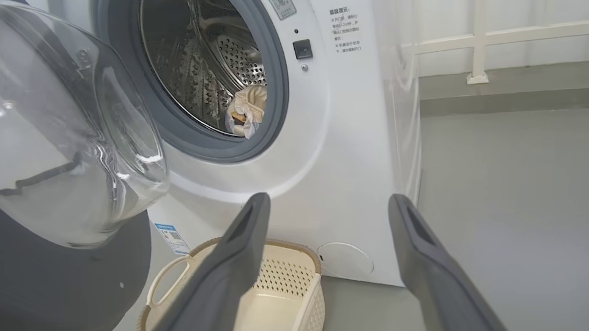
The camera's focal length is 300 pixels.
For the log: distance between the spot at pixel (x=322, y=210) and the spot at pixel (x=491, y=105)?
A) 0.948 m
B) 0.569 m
A

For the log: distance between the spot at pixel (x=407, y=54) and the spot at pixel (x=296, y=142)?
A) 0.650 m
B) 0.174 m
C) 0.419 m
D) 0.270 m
D

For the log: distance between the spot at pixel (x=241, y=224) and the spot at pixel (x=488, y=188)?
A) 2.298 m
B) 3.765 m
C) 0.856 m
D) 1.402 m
C

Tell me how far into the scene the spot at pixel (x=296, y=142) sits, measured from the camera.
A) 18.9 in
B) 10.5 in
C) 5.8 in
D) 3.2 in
A

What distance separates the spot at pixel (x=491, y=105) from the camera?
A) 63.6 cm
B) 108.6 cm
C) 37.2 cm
B

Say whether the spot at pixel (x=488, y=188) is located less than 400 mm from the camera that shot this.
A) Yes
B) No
B

